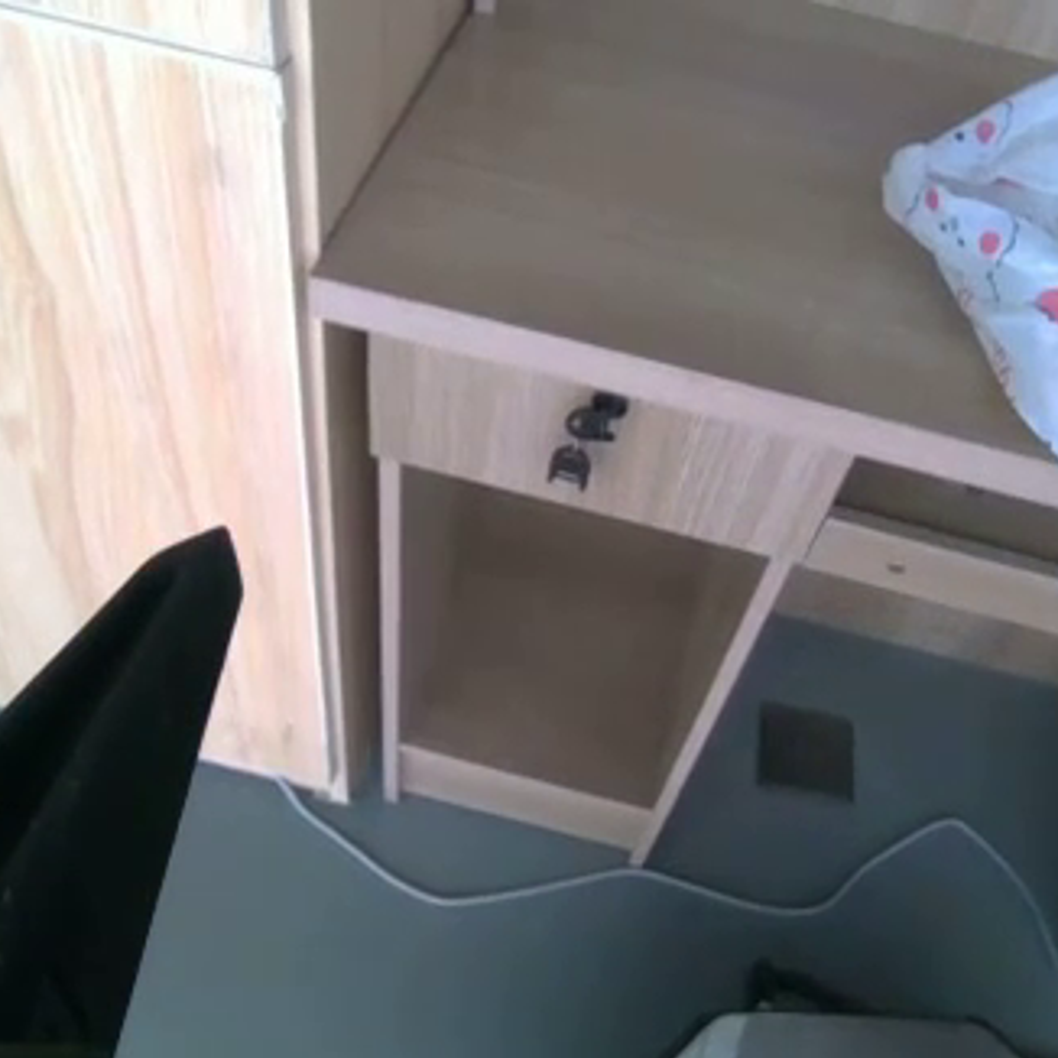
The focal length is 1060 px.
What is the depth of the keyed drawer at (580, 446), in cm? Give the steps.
Physical size: about 28.3 cm
Opposite edges: (371, 394), (821, 507)
Size in pixels = sqrt((821 - 371)^2 + (507 - 394)^2) = 464 px
Depth = focal length * physical size / size in pixels = 1060 * 28.3 / 464 = 64.7 cm
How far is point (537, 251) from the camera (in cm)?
61.0
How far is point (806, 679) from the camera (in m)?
1.286
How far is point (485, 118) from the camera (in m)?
0.681
